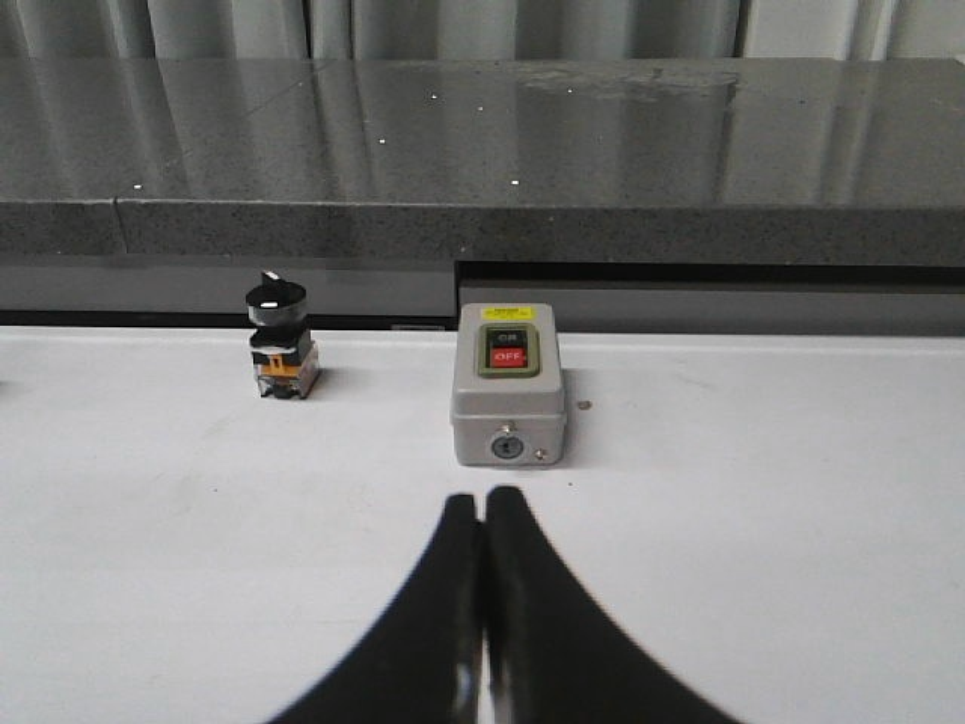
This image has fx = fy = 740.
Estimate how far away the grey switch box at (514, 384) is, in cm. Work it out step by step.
True size ~ 5.5 cm
Endpoints: (454, 384), (563, 384)
Size in pixels = 563 - 454 = 109 px
Distance = focal length * true size / size in pixels = 740 * 5.5 / 109 = 37.3 cm
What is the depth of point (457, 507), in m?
0.107
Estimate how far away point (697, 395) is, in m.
0.452
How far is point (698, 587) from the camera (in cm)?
32.1
